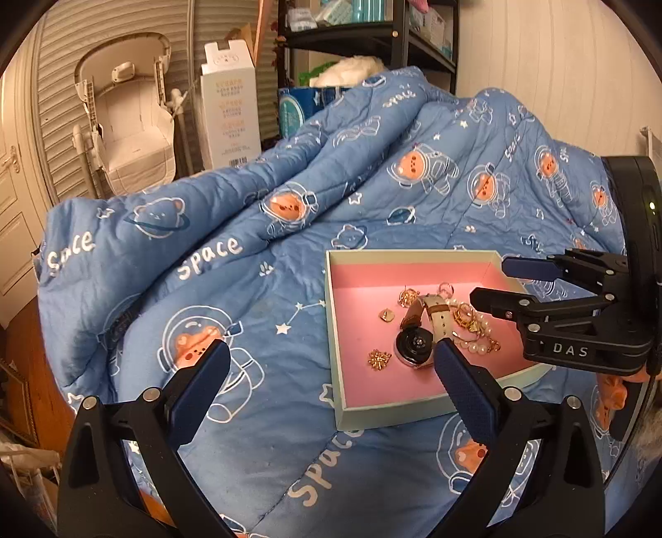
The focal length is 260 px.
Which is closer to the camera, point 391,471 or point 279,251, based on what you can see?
point 391,471

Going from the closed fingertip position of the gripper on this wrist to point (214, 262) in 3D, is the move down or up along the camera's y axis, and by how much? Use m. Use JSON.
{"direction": "up", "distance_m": 0.039}

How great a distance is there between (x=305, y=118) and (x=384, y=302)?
45.4cm

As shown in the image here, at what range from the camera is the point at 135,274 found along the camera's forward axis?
0.591 feet

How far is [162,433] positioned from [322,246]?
0.919 ft

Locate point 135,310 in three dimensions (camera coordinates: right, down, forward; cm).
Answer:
(-19.1, 4.2, 19.4)

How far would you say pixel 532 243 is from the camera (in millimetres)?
351

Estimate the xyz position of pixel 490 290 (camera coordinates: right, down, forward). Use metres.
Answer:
(0.113, 0.017, 0.153)

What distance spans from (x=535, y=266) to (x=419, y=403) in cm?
14.7

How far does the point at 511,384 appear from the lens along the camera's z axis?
0.467ft

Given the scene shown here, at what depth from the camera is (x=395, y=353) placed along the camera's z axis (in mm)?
206

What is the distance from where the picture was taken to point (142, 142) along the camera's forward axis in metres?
0.791

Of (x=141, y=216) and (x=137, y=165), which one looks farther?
(x=137, y=165)

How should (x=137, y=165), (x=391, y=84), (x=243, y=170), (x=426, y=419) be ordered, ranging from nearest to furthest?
(x=426, y=419) < (x=243, y=170) < (x=391, y=84) < (x=137, y=165)

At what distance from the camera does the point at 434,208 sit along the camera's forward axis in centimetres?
37.7

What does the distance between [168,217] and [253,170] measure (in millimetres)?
141

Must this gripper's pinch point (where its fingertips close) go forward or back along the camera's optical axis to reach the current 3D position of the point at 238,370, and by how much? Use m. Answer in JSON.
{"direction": "forward", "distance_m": 0.044}

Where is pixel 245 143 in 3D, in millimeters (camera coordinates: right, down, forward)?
(-185, -268, 486)

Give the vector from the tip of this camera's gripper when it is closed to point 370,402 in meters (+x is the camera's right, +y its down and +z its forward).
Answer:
(0.030, 0.067, 0.040)

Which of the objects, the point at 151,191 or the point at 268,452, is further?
the point at 151,191

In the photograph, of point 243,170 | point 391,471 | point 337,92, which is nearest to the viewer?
point 391,471

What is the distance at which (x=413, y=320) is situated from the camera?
216mm

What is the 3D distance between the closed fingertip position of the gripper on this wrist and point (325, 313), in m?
0.106

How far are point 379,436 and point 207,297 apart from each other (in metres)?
0.185

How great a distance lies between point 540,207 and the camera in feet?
1.250

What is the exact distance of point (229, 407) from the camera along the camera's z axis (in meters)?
0.151

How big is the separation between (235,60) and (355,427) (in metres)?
0.613
